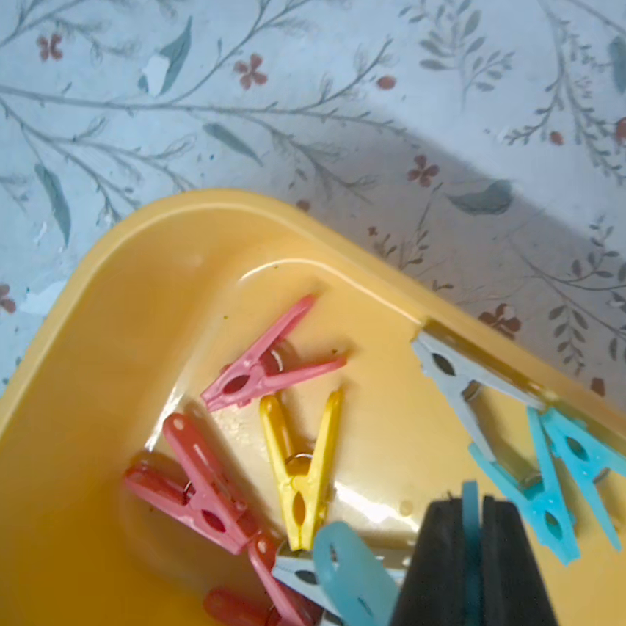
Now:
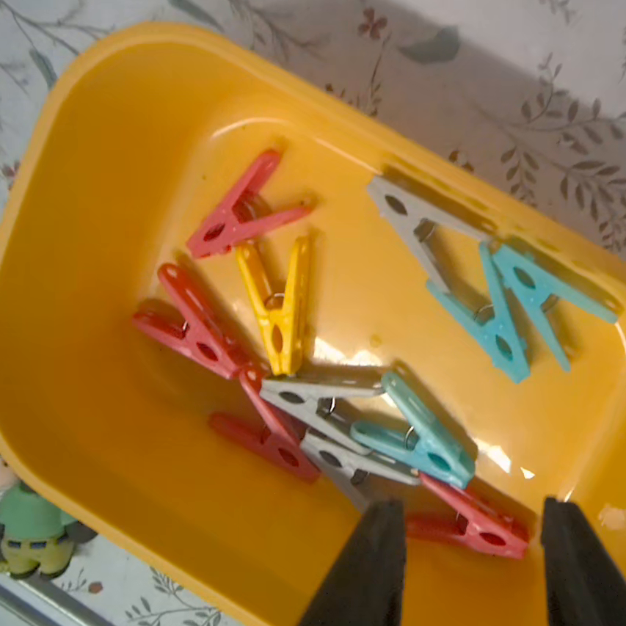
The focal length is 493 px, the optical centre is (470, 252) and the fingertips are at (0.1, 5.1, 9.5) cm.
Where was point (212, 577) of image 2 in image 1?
out of view
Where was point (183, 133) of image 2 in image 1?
[212, 272]
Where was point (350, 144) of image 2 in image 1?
[394, 297]
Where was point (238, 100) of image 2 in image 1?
[276, 243]
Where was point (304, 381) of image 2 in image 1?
[324, 558]
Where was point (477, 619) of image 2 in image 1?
out of view
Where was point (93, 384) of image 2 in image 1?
[70, 562]
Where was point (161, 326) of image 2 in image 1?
[158, 487]
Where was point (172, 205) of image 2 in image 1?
[188, 347]
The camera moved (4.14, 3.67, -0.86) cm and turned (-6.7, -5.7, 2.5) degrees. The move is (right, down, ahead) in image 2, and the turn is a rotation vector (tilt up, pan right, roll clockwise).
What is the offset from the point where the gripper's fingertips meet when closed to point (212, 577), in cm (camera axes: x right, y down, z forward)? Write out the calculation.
Same point in image 1: out of view, so can't triangulate
Estimated depth ≈ 17.8 cm
Right of the camera ≈ -9.4 cm
Down from the camera ≈ 11.0 cm
From the fingertips = (right, down, depth) - fingertips = (-9.4, 11.0, 17.8) - (0.1, 5.1, 9.5) = (-9.5, 5.9, 8.3) cm
Between the fingers? no
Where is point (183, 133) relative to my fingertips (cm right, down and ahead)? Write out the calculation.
Same point in image 1: (212, 272)
Lens distortion: small, but non-square pixels can throw off triangulation
Estimated depth ≈ 21.1 cm
Right of the camera ≈ -12.3 cm
Down from the camera ≈ -4.8 cm
From the fingertips = (right, down, depth) - fingertips = (-12.3, -4.8, 21.1) - (0.1, 5.1, 9.5) = (-12.4, -9.9, 11.6) cm
Between the fingers? no
